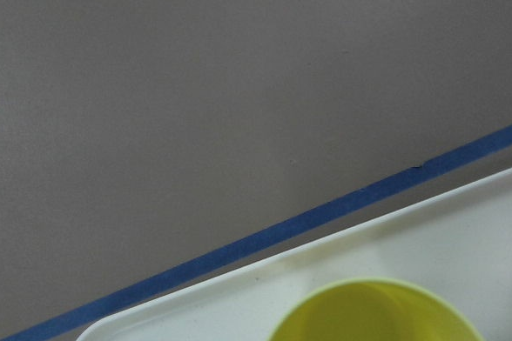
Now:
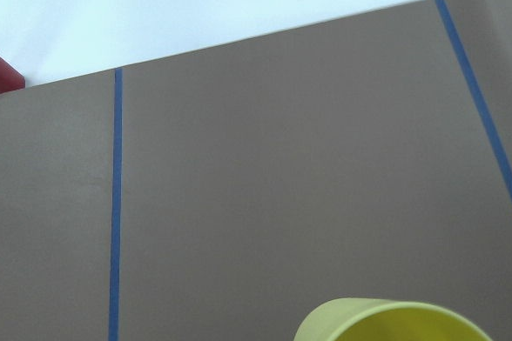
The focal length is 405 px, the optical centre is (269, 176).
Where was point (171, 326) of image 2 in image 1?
[31, 188]
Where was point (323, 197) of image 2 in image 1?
out of view
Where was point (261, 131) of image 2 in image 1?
out of view
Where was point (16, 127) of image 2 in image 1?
out of view
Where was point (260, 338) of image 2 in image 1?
[172, 166]
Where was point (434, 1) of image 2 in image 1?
out of view
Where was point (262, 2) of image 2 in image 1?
out of view
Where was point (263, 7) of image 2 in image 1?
out of view
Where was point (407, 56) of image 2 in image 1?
out of view
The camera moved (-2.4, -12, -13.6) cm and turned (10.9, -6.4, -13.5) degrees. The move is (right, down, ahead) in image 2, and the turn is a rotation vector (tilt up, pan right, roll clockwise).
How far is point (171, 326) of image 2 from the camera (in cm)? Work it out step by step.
Match in image 1: (31, 188)
Lens distortion: small
Without the rotation = (31, 188) rotated by (-10.9, 6.4, 13.5) degrees = (81, 214)
Shift in y = 214 − 326 = -112 px
Pixels from centre = 214 − 176 = 38 px
Depth = (focal length × move down − pixels from centre × move ahead) / shift = (405 × (-12) − 38 × (-13.6)) / (-112) = (-4860 − (-516.8)) / (-112) = -4343.2 / (-112) = 38.8 cm
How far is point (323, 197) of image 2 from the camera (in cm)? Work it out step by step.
Match in image 1: out of view, so can't triangulate
Depth ≈ 41.1 cm
